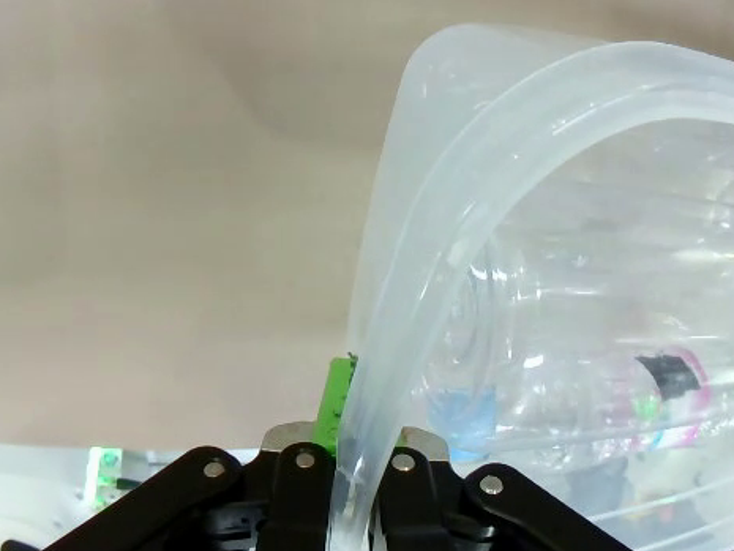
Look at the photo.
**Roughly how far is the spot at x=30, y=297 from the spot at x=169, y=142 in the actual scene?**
About 13.6 centimeters.

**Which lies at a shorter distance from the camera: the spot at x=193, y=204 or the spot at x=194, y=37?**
The spot at x=194, y=37.

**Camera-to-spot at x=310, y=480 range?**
About 10.7 centimeters.

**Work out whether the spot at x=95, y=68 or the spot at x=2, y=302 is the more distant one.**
The spot at x=2, y=302.

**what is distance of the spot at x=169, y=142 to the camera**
About 27.6 centimeters.

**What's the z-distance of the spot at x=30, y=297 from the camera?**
About 30.7 centimeters.

